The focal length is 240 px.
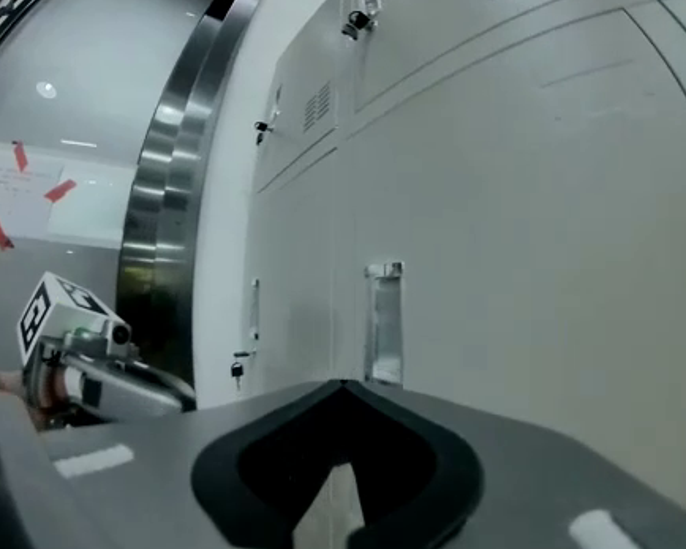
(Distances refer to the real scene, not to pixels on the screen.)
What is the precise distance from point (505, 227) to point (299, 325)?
0.245 metres

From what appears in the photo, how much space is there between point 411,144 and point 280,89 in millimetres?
454

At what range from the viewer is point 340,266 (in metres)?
0.240

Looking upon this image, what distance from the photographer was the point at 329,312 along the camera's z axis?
0.250 metres

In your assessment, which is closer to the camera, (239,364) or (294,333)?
(294,333)

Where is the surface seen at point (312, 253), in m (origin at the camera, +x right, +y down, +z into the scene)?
(-0.037, -0.025, 0.283)

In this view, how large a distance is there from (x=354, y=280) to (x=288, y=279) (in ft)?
0.440

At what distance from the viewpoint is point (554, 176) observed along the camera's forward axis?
100mm

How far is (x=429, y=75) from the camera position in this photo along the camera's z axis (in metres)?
0.163

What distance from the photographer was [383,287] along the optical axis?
19.5 centimetres

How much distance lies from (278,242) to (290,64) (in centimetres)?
43.8

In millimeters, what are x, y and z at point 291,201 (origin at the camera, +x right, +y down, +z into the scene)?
(-76, -106, 337)

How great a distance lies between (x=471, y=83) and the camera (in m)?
0.134

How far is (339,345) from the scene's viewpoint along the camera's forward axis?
0.234m

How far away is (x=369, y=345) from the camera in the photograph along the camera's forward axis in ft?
0.668

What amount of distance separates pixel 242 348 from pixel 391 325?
387mm

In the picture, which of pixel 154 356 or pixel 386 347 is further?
pixel 154 356

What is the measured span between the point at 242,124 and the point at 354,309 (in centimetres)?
55.1

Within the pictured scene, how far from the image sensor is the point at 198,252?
1.449 ft

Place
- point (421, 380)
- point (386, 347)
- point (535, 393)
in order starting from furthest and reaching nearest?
point (386, 347) → point (421, 380) → point (535, 393)

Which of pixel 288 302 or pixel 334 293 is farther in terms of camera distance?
pixel 288 302

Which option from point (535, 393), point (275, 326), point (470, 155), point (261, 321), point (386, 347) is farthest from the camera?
point (261, 321)

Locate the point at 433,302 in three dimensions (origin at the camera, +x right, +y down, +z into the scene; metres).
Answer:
(0.063, 0.020, 0.159)
